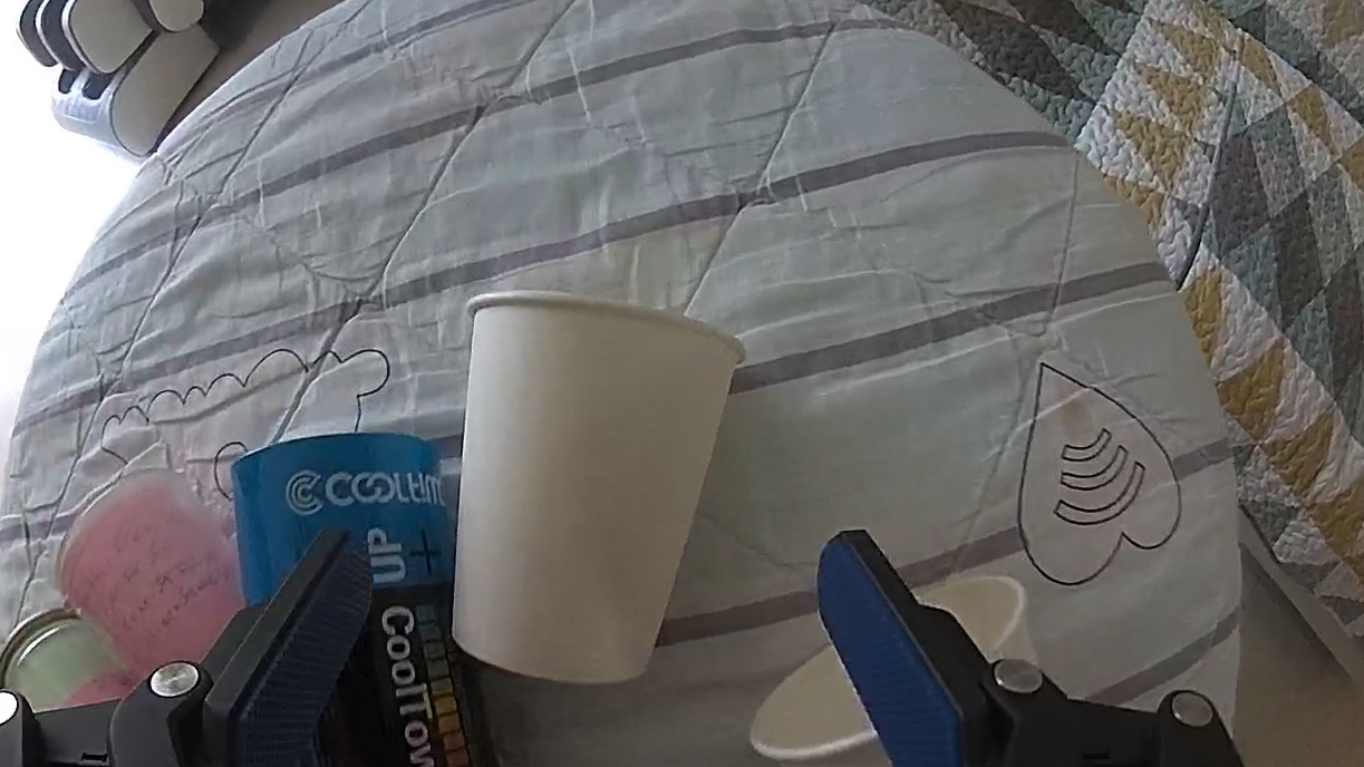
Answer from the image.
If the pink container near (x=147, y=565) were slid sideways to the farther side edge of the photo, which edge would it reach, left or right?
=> Right.
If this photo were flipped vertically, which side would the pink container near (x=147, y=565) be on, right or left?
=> Left.
